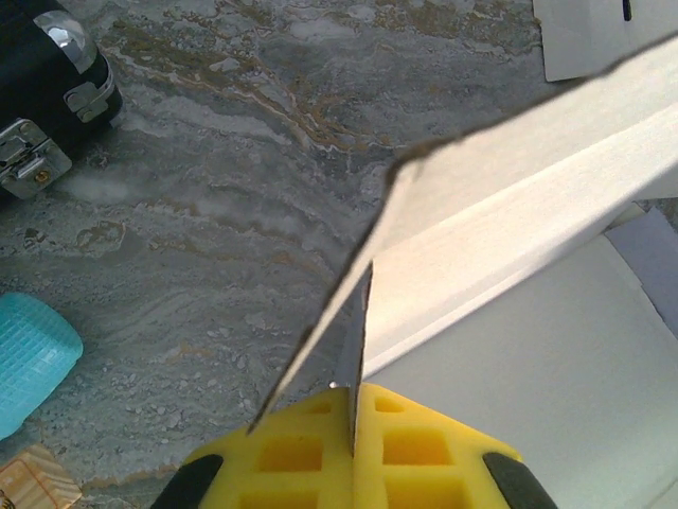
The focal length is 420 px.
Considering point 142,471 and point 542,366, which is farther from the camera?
point 542,366

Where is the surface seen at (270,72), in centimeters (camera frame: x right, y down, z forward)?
(-4.2, -10.4, 23.7)

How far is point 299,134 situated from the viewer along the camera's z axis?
0.232m

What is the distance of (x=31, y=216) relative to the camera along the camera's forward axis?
0.638ft

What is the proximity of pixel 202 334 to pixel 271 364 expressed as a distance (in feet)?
0.118

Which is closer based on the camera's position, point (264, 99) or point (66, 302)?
point (66, 302)

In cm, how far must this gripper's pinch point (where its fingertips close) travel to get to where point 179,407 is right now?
12.8

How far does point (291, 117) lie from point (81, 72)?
10.3cm

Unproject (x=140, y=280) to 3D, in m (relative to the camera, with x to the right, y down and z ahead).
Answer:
(-0.098, 0.012, 0.198)

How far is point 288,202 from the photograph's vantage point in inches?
8.73

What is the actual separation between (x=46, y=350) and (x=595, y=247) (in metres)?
0.285

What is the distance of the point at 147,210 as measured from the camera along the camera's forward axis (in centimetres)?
20.6

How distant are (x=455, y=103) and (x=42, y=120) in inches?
8.44

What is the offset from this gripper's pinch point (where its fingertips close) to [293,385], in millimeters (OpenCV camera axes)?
(-26, 28, 109)

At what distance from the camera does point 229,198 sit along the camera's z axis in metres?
0.216

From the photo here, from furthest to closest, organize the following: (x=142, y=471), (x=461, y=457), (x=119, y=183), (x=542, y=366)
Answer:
(x=542, y=366) → (x=119, y=183) → (x=142, y=471) → (x=461, y=457)

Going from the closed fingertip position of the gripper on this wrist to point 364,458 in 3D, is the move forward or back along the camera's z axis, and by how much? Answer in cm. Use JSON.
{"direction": "back", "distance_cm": 3.2}

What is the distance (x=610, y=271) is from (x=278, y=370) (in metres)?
0.205

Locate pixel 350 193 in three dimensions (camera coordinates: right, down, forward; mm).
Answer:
(3, -34, 230)

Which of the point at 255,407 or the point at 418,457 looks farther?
the point at 255,407

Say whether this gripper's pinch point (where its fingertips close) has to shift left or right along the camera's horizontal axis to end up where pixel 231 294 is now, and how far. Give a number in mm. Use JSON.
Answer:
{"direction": "left", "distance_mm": 57}

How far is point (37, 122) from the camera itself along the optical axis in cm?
16.1

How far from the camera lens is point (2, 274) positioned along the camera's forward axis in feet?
0.613

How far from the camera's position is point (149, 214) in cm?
20.6

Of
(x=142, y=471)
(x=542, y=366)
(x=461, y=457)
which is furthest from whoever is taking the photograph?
(x=542, y=366)

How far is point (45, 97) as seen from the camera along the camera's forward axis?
0.157m

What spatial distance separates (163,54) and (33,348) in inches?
6.44
